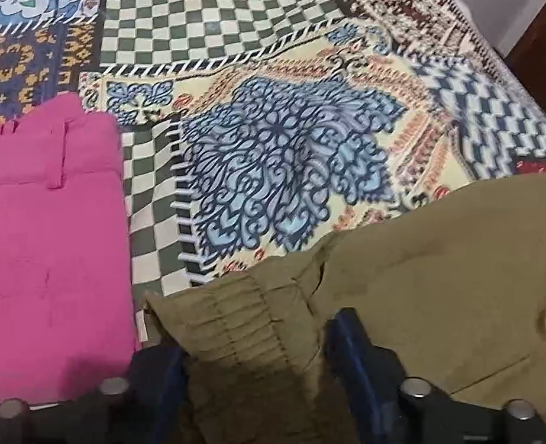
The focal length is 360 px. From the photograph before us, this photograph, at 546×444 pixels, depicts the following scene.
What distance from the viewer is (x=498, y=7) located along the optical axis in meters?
1.475

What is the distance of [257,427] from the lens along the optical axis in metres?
0.096

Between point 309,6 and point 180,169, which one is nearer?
point 180,169

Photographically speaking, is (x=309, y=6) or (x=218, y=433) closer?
(x=218, y=433)

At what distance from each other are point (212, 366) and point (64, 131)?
15.6cm

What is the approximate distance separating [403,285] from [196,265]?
0.091 meters

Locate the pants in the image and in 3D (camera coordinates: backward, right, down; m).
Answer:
(472,283), at (-0.147, 0.091, 0.028)

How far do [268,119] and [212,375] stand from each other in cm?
12.8

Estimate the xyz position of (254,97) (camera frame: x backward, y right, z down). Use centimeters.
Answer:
(-20.1, -1.0, -7.2)

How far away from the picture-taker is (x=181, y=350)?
3.73 inches

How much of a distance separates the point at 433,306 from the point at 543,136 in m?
0.261

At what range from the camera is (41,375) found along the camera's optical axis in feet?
0.374

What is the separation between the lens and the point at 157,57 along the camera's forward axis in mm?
256

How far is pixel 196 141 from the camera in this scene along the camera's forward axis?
7.72 inches

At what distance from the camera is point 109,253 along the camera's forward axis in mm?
150

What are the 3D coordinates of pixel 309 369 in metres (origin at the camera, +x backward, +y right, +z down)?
(-0.108, 0.012, 0.046)

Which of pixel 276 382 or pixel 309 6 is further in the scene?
pixel 309 6

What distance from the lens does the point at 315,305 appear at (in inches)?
4.89
